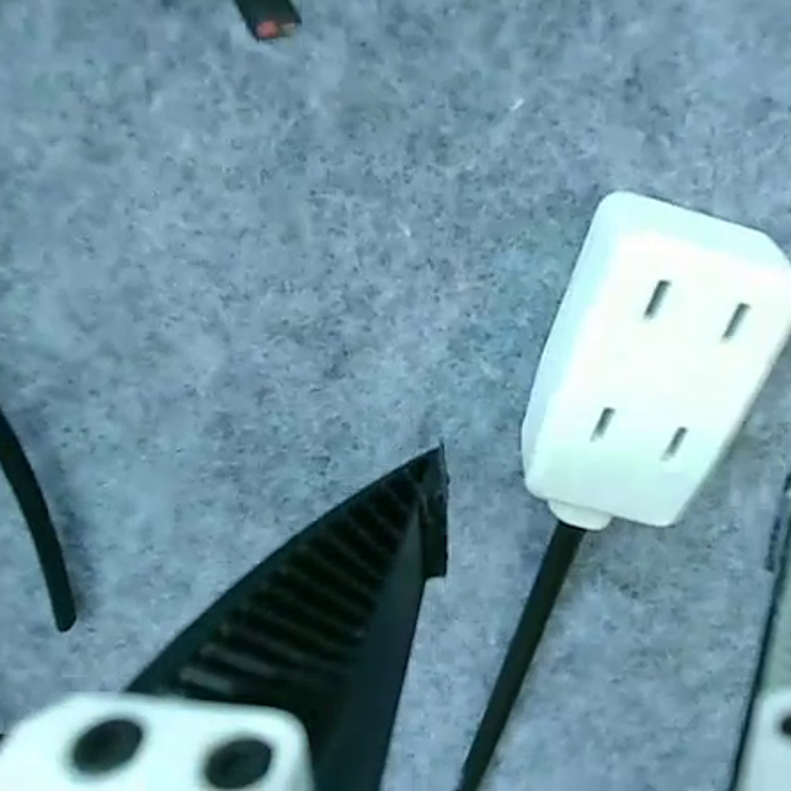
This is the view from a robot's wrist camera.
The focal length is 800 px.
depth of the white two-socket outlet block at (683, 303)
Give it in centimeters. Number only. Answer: 11.1
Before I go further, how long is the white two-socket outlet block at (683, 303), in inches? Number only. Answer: 2.1
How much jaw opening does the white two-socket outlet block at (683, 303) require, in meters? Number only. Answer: 0.032
